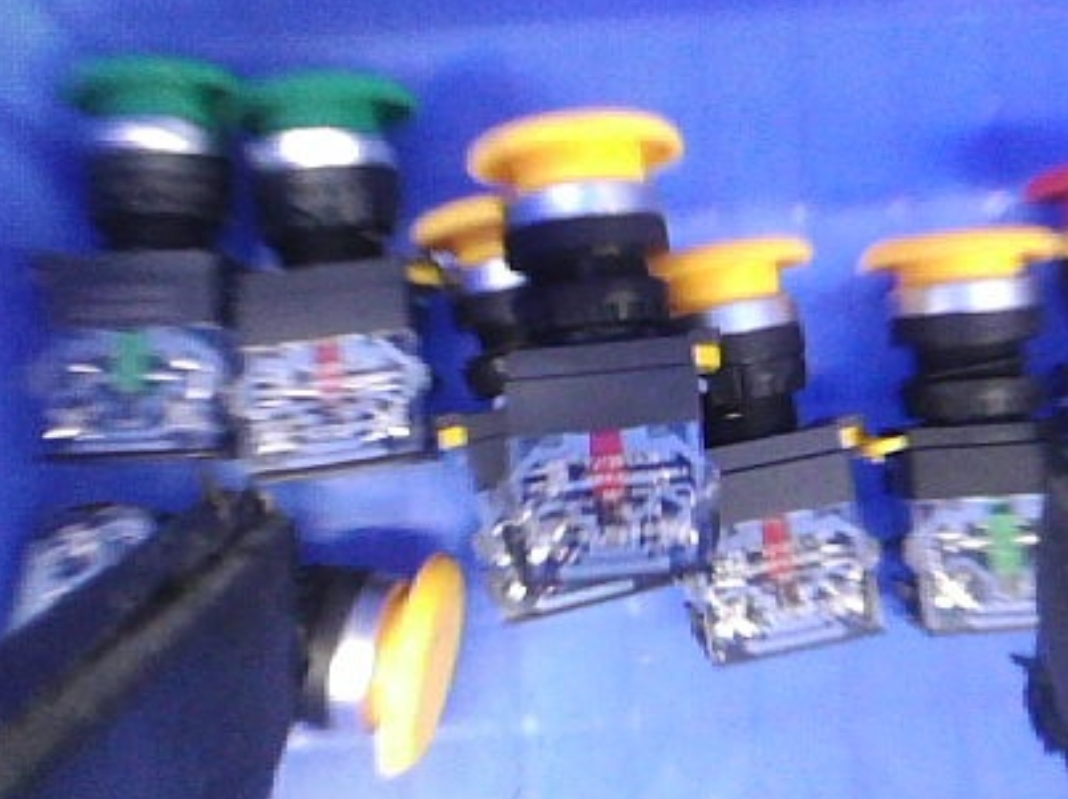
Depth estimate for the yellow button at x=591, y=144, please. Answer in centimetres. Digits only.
22.2
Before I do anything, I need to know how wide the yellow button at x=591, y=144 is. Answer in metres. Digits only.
0.012
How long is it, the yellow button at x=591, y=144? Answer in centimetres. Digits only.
3.7
